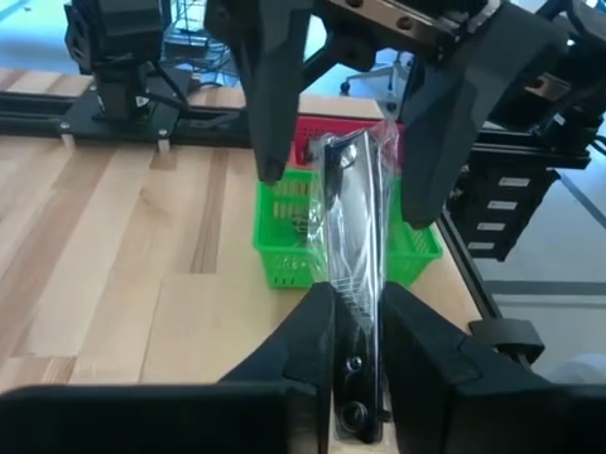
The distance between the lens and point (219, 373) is 0.291 meters.
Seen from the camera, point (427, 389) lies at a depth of 0.066 meters.
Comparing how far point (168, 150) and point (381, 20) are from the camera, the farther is point (168, 150).
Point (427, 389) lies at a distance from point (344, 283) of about 0.042 meters.
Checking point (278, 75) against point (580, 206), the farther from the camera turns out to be point (580, 206).
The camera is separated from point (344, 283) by 0.106 meters.
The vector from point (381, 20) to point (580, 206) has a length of 2.405 meters.
